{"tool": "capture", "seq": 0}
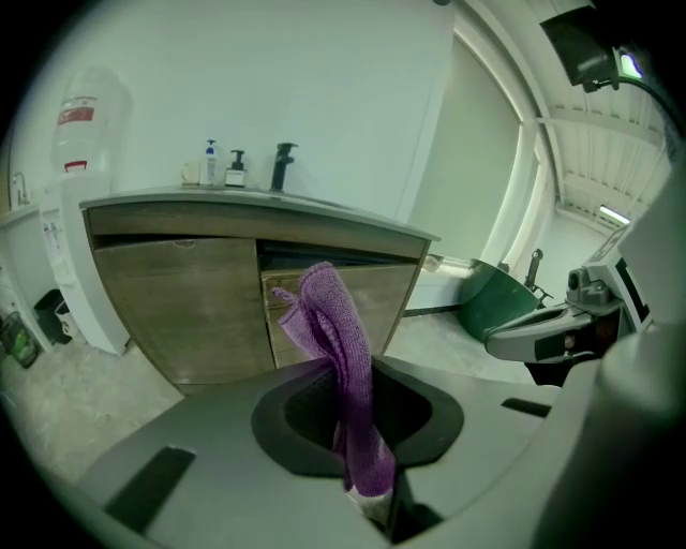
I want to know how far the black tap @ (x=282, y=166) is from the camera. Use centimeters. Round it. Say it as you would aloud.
fifty-one centimetres
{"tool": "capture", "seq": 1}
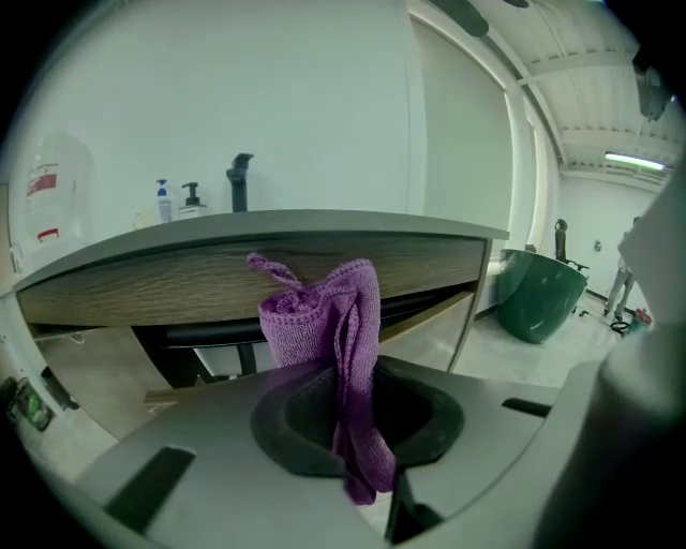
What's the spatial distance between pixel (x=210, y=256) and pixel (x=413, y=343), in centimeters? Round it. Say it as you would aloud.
nineteen centimetres
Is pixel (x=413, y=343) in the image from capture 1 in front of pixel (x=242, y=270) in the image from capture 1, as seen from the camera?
no
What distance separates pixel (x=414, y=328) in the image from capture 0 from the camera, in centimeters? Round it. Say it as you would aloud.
one hundred twenty-seven centimetres
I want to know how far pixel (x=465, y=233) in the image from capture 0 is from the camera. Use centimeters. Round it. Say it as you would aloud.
one hundred thirty-seven centimetres
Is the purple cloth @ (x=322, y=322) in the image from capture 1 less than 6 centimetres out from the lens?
no
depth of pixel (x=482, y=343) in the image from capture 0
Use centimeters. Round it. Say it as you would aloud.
one hundred twenty-five centimetres
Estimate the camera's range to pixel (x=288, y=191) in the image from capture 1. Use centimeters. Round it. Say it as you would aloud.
forty-nine centimetres
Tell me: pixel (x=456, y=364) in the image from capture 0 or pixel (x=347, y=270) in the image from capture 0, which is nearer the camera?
pixel (x=347, y=270) in the image from capture 0
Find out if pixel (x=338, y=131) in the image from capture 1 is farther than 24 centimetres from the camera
yes
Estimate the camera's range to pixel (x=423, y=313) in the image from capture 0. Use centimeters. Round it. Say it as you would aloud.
one hundred forty-six centimetres
